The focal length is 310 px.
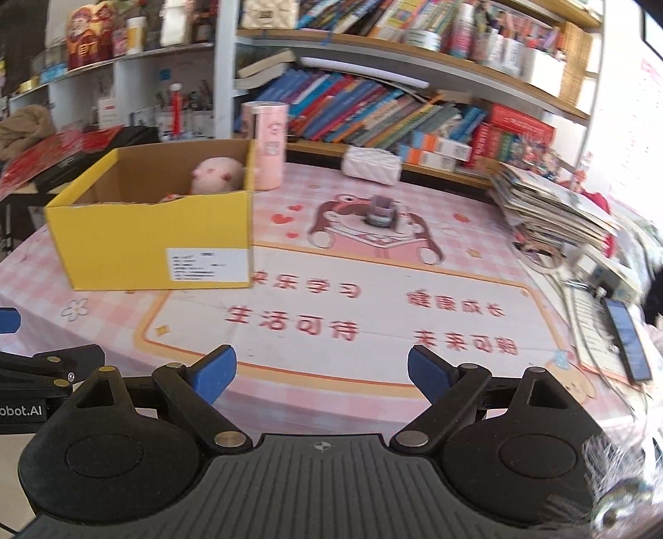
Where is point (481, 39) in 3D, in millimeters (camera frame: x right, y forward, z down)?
(360, 469, -530)

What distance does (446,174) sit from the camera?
676 millimetres

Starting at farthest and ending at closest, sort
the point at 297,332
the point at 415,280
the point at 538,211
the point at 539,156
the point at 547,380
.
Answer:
the point at 539,156 > the point at 538,211 > the point at 415,280 > the point at 297,332 > the point at 547,380

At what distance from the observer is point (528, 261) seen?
17.93 inches

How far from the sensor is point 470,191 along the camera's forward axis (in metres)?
0.69

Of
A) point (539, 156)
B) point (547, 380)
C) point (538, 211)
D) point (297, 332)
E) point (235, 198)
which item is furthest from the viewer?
point (539, 156)

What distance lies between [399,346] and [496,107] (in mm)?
712

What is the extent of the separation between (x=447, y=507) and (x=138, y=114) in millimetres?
1109

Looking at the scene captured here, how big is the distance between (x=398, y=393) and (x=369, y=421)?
0.129 ft

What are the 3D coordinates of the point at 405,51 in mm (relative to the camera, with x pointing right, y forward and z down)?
(186, 534, -497)

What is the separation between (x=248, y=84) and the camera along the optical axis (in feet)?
2.07

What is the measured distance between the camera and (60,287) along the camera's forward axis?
29.2cm

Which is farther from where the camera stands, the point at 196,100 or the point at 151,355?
the point at 196,100

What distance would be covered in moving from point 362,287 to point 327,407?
0.16 m

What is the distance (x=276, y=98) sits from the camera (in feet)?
2.25

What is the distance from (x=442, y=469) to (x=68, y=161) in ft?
2.77

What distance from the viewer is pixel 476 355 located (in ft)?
0.96

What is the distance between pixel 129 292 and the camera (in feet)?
1.01

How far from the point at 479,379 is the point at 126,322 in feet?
1.04

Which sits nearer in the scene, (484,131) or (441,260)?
(441,260)

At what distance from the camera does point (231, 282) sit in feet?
1.08

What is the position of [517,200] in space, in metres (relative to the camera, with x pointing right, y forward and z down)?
(0.374, 0.492, -0.144)

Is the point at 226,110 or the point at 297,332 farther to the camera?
the point at 226,110
